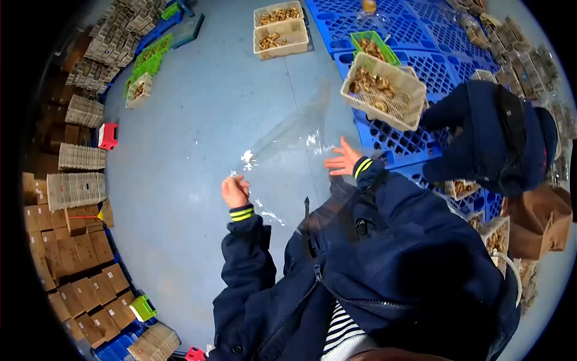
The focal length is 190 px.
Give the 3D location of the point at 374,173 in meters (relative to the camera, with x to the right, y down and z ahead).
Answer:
(0.191, -0.019, 0.463)

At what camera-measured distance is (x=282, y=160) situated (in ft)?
4.59

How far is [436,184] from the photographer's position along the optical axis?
118.0cm

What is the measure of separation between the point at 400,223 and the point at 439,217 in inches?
3.73

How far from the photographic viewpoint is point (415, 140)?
1.17 metres

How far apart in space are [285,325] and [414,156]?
1.34 m

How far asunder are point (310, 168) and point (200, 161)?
0.95 m

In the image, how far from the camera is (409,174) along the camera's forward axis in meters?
1.17

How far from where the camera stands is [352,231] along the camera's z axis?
438mm

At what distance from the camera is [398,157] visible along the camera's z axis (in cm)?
119.7

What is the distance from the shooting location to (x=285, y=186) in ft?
4.51

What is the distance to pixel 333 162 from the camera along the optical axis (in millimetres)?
584

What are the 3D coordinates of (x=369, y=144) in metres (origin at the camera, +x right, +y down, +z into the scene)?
(0.464, -0.250, 1.199)

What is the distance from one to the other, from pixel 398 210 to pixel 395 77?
907 millimetres

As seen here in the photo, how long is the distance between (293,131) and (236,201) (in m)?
1.04

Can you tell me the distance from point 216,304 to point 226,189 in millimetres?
285

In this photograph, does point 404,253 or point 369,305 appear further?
point 404,253

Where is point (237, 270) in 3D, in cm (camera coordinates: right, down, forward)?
(-14.3, 19.6, 35.4)

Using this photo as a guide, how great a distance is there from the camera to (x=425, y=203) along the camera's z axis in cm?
34.0
